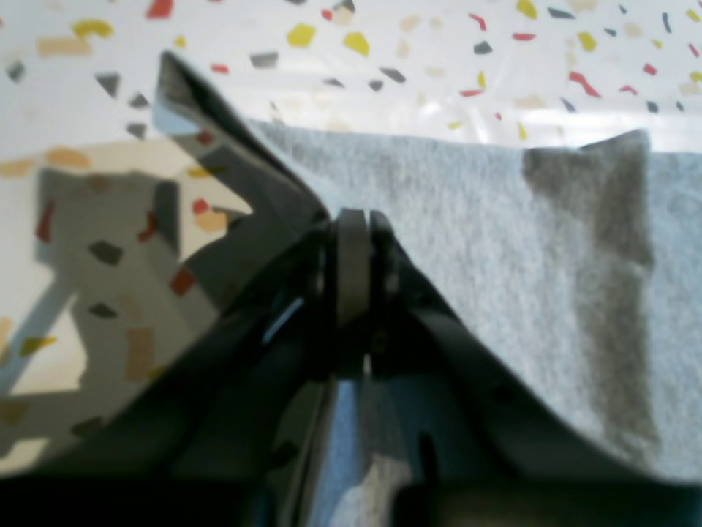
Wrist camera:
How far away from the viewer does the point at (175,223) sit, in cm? About 14.1 cm.
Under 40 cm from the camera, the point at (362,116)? Yes.
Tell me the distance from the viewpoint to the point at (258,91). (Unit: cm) About 16.1 cm.
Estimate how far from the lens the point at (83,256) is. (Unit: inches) About 5.2 in.
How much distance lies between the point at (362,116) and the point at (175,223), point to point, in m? About 0.087 m.
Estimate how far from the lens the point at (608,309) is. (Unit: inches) About 6.8 in.
